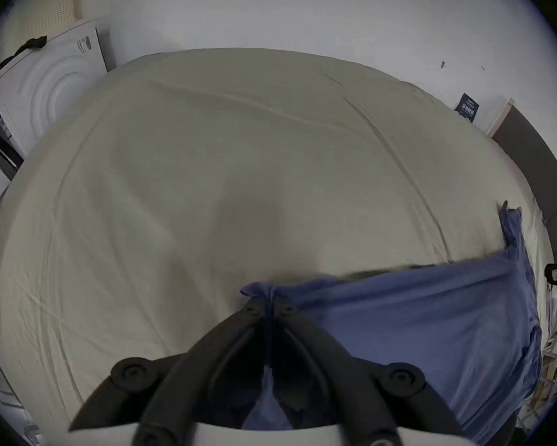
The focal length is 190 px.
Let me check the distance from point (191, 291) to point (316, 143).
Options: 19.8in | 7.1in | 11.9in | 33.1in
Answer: 7.1in
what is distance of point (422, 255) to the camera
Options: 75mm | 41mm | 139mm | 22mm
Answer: 139mm
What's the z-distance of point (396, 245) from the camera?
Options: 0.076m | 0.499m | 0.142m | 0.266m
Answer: 0.142m
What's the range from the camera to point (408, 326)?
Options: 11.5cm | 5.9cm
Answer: 11.5cm
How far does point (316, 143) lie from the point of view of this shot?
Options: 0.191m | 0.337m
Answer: 0.191m
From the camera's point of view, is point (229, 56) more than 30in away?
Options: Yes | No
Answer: No
